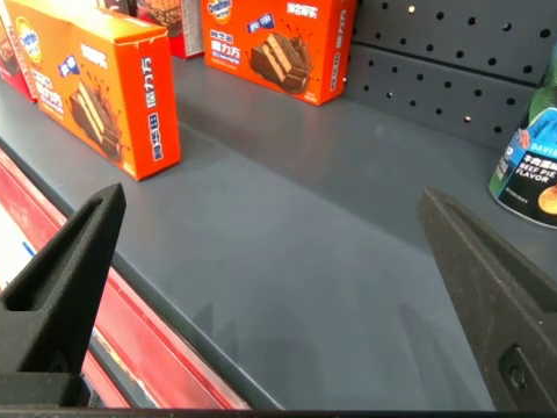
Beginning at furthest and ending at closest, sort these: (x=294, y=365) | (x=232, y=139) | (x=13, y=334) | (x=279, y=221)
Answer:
(x=232, y=139) > (x=279, y=221) > (x=294, y=365) > (x=13, y=334)

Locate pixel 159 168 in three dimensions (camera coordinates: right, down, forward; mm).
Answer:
(-83, -28, 262)

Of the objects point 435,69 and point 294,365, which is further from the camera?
point 435,69

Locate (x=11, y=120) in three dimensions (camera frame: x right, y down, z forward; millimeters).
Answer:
(-234, -78, 316)

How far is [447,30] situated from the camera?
303mm

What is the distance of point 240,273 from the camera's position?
205mm

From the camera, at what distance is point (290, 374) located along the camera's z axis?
167 millimetres

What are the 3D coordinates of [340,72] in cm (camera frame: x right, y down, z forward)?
(5.8, -12.9, 36.8)

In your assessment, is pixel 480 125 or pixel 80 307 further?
pixel 480 125

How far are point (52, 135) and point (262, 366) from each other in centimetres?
25.7

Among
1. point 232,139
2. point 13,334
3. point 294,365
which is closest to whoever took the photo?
point 13,334

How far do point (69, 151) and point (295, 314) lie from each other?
0.703ft

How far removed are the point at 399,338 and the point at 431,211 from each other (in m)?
0.09

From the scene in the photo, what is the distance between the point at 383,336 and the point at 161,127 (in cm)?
18.2

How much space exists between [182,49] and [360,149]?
27.2cm

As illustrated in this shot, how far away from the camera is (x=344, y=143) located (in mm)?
301

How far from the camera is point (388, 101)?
0.35 metres

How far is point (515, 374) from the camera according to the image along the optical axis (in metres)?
0.08

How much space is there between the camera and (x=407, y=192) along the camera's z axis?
10.32 inches

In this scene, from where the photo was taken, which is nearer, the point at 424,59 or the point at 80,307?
the point at 80,307

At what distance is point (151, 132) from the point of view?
0.24 metres

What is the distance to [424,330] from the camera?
187 mm

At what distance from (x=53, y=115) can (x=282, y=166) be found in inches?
8.18
